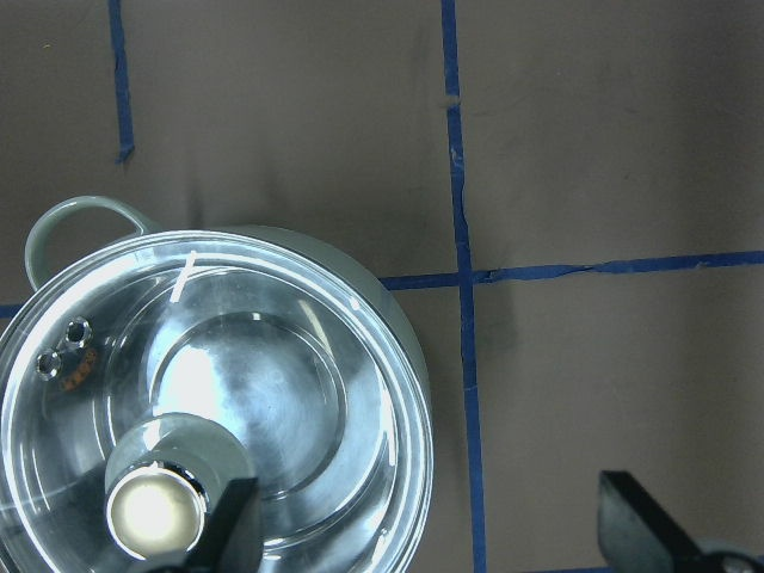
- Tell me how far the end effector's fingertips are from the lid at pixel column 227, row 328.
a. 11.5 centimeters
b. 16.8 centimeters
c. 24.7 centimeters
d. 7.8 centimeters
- c.
